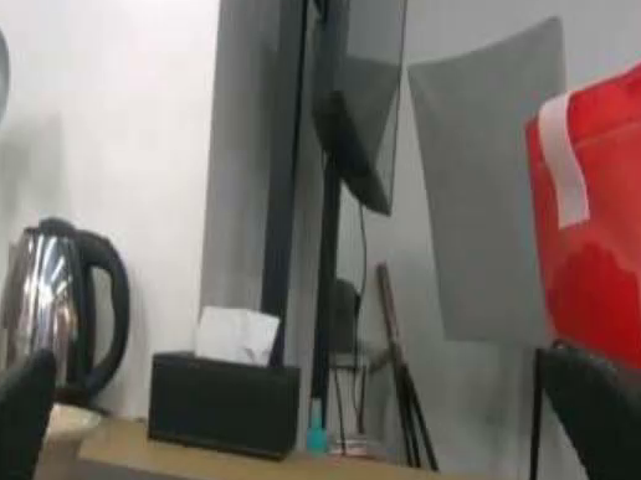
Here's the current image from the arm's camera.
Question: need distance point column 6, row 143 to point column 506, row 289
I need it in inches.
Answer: 53.4 inches.

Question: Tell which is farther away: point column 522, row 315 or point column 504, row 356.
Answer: Point column 504, row 356.

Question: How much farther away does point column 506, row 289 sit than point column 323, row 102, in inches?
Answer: 36.5 inches.

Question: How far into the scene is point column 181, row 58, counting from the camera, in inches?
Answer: 38.3 inches.

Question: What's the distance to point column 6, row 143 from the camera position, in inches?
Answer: 40.3 inches.

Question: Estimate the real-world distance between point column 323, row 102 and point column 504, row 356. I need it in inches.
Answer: 90.7 inches.

